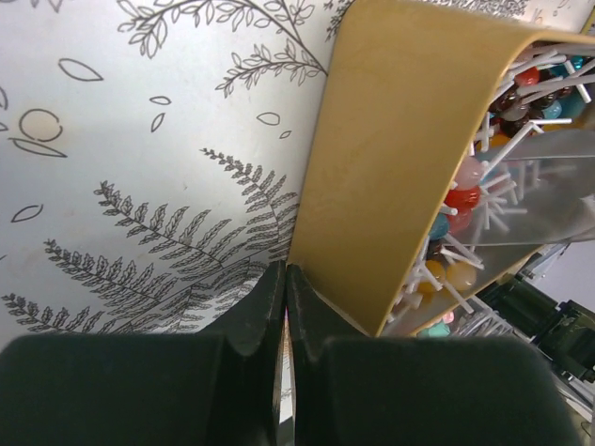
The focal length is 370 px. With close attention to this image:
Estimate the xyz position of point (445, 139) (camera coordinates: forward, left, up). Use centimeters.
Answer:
(8.7, -3.5, 2.0)

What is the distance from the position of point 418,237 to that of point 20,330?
11.1 centimetres

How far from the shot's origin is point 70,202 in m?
0.087

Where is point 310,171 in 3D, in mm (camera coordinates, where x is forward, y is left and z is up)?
(128, -5, 18)

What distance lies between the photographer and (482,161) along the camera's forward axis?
0.157 m

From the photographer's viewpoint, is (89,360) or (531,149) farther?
(531,149)

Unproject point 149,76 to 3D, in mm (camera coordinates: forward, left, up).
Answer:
(83, 34, 33)

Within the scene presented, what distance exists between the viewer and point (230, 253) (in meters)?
0.134

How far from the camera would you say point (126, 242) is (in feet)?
0.339

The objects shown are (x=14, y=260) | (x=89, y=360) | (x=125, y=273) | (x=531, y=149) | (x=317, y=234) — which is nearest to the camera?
(x=89, y=360)

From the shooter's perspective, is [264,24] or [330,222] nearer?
[264,24]

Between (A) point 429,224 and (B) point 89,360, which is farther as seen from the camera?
(A) point 429,224

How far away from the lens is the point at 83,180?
8.6 cm

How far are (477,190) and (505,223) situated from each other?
47 mm

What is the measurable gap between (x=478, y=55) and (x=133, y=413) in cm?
8.8

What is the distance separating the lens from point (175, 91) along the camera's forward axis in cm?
8.9

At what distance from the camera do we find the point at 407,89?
92 millimetres

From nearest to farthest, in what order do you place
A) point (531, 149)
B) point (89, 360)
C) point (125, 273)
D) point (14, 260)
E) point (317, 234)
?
point (89, 360) < point (14, 260) < point (125, 273) < point (317, 234) < point (531, 149)

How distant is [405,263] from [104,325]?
95mm

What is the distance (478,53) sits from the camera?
0.079 m

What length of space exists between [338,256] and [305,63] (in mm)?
62

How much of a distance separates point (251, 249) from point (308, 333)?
0.066 m

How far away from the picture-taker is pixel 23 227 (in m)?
0.084
